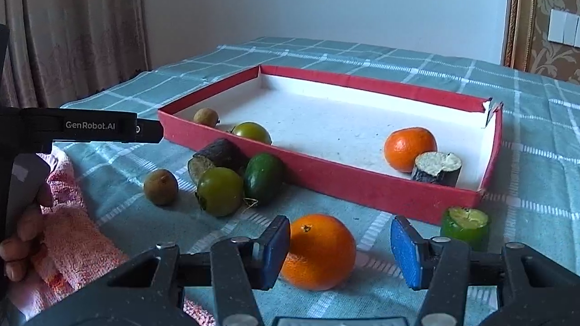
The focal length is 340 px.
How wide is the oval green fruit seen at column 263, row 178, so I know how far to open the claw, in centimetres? 3.1 centimetres
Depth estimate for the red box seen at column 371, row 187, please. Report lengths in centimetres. 23.5 centimetres
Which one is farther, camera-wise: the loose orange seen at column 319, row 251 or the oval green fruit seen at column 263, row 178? The oval green fruit
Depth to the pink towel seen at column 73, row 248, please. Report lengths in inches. 6.4 inches
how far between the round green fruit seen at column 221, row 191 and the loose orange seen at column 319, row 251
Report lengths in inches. 3.8 inches
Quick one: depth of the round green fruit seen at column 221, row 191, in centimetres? 22.5 centimetres
